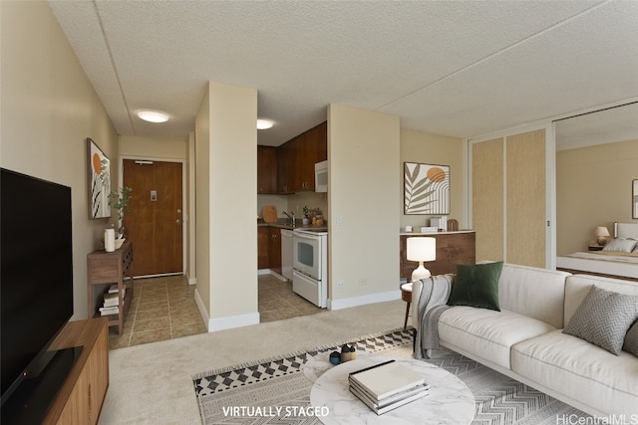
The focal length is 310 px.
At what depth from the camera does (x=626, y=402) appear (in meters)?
1.41

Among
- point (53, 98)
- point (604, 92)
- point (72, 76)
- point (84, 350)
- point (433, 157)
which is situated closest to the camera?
point (84, 350)

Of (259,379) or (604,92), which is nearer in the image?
(259,379)

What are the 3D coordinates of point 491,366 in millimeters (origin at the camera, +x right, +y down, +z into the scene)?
(1112, 993, 1995)

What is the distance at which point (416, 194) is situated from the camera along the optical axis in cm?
511

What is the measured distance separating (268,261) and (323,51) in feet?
13.2

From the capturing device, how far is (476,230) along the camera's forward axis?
17.9 feet

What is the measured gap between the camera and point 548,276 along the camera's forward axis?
7.71 ft

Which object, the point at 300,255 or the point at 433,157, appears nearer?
the point at 300,255

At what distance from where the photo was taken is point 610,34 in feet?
7.48

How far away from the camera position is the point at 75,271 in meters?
2.49

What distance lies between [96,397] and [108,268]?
1.59 m

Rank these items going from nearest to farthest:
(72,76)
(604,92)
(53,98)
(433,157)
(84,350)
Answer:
(84,350) < (53,98) < (72,76) < (604,92) < (433,157)

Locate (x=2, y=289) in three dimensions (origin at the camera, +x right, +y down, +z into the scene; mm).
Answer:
(-1003, 243, 983)

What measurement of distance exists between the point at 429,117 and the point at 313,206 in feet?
7.80

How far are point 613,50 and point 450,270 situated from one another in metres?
3.35

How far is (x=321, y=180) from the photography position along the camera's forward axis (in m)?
4.49

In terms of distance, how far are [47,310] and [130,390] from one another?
1.05 m

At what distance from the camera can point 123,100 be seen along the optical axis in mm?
3531

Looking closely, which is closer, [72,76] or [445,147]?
[72,76]

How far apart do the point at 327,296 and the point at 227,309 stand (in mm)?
1230

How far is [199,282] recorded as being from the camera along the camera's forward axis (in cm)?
389

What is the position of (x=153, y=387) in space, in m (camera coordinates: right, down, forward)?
(-1.12, 1.19, 2.10)
